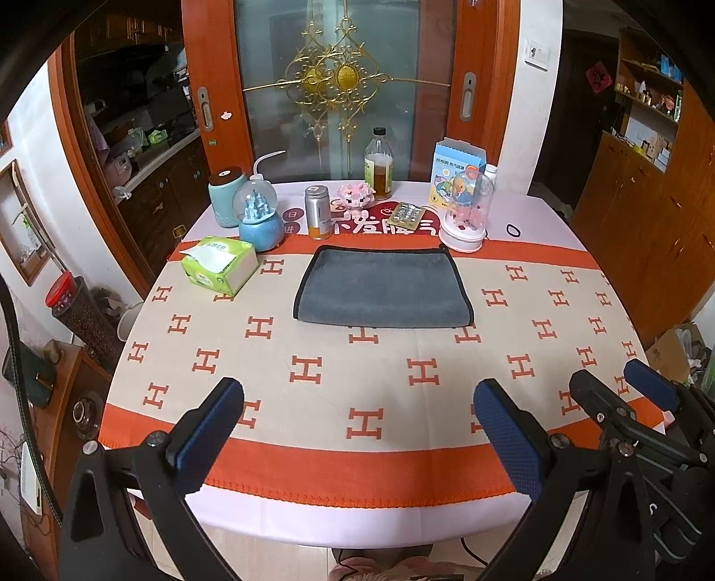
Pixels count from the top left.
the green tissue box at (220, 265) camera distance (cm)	45.2
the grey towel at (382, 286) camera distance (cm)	48.9
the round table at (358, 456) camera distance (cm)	31.5
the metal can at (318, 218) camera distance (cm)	55.5
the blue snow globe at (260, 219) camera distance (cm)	52.3
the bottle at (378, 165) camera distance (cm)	62.8
